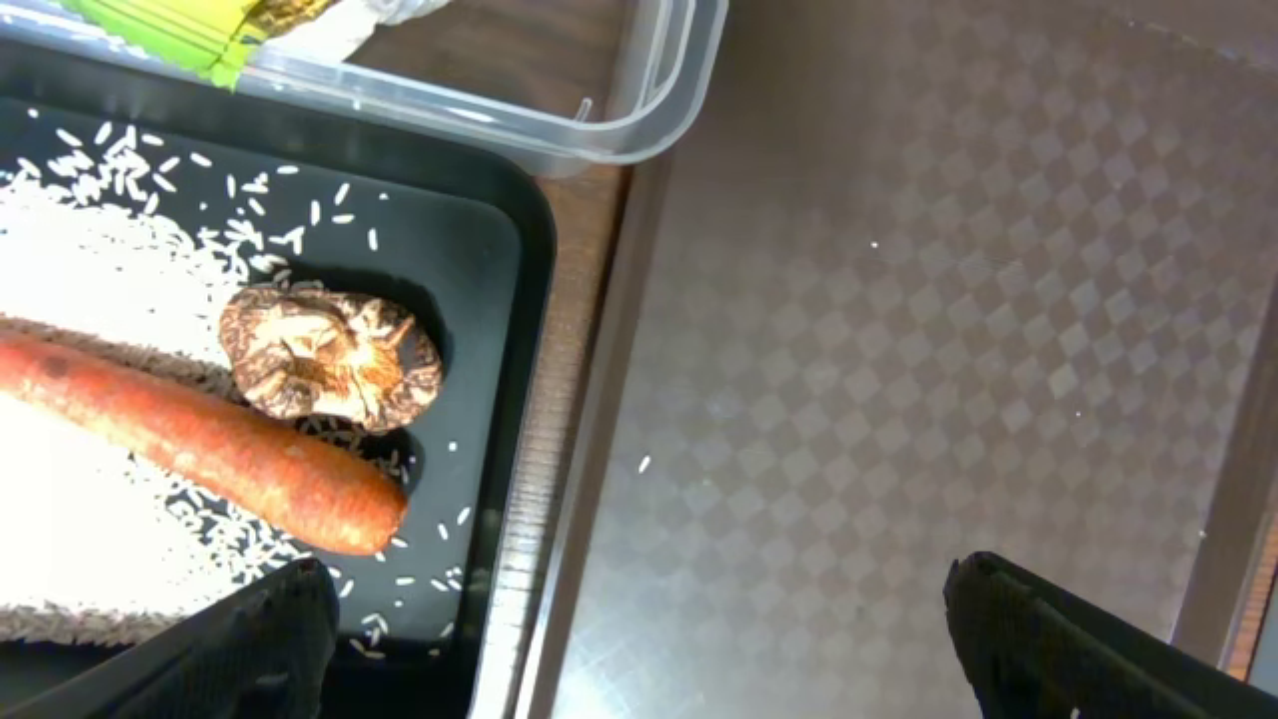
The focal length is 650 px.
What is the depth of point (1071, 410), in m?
0.27
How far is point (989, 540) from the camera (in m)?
0.27
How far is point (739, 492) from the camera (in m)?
0.24
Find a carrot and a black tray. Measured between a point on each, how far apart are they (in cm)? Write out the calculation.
Carrot: at (290, 478), depth ≈ 18.8 cm
Black tray: at (460, 262), depth ≈ 21.9 cm
Gap across the image ≈ 7.9 cm
Depth gap = 21.9 - 18.8 = 3.1 cm
Total distance = √(gap across the image² + depth gap²) = √(7.9² + 3.1²) = 8.5 cm
